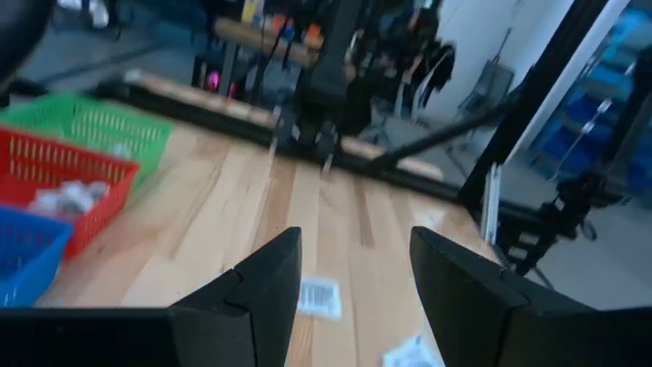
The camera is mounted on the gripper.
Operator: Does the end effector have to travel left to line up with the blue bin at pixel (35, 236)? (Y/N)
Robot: Y
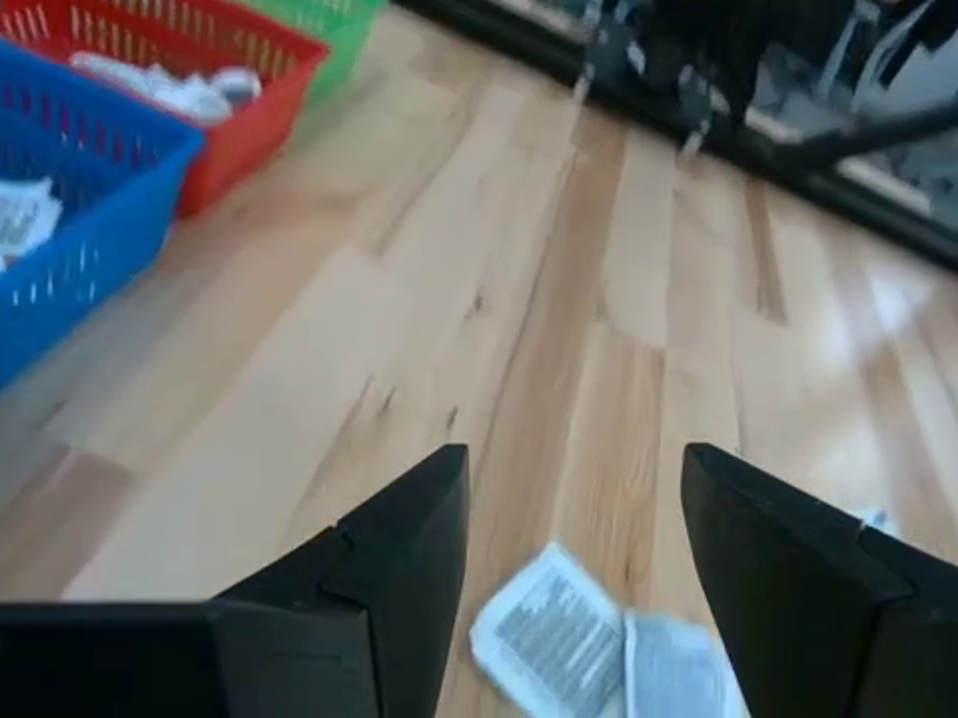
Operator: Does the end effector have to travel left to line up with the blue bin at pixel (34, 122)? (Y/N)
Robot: Y
